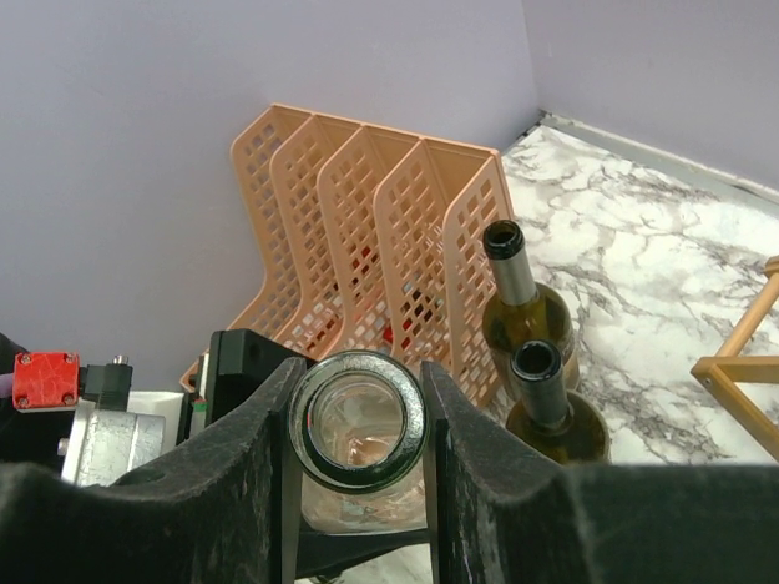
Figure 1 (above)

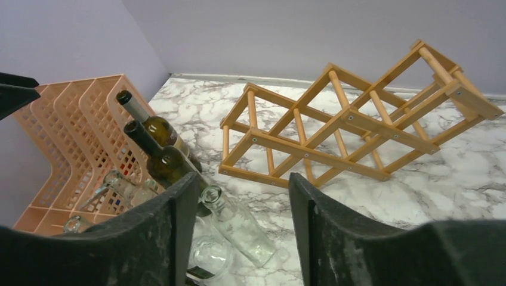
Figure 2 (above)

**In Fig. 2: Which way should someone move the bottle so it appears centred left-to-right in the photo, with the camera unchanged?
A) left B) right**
B

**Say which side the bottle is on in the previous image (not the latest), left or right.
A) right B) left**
A

